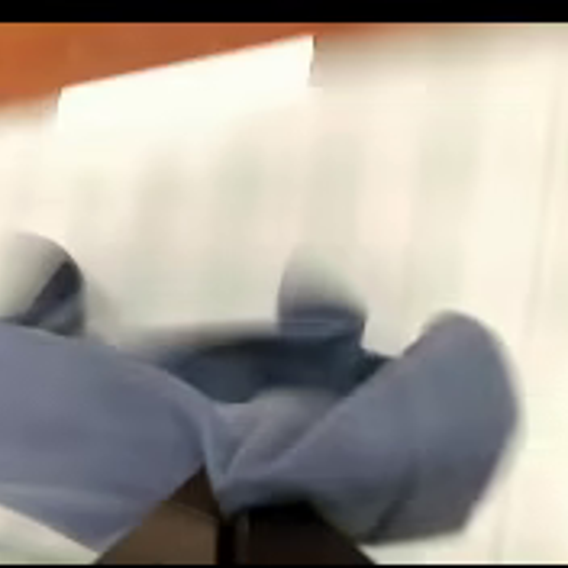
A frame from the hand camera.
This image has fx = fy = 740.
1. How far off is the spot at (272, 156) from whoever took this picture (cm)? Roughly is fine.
59 centimetres
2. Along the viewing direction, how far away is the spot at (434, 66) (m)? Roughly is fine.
0.55 metres
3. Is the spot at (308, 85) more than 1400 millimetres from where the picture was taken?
No
